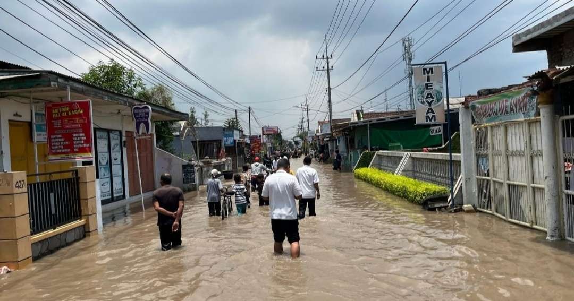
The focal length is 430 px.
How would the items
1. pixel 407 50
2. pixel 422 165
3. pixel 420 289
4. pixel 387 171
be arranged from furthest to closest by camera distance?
pixel 407 50 → pixel 387 171 → pixel 422 165 → pixel 420 289

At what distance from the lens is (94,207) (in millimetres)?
10055

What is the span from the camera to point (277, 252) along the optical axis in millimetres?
7246

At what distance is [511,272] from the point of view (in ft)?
19.6

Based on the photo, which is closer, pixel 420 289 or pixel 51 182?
pixel 420 289

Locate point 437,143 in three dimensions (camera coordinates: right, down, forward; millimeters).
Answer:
(8828, -437, 25500)

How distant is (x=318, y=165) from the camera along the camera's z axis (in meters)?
41.7

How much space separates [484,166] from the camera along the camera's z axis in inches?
401

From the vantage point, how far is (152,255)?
7961 millimetres

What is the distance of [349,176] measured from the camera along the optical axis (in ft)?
84.5

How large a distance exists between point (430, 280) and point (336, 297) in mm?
1370

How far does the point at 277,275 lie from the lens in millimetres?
6324

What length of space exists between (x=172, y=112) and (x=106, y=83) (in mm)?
7481

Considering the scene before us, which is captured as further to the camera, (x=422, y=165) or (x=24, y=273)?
(x=422, y=165)

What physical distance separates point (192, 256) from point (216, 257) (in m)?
0.43

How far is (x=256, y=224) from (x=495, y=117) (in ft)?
19.7

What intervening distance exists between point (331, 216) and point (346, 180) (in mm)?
11629

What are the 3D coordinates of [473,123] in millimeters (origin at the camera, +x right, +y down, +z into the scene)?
(4537, -647, 10562)

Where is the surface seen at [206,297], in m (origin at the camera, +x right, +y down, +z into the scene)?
(-1.04, 1.90, 5.61)

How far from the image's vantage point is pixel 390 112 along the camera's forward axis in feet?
171

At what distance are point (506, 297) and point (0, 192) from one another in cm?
765

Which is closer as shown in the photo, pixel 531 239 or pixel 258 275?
pixel 258 275

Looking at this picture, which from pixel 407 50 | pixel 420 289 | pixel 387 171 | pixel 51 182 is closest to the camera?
pixel 420 289
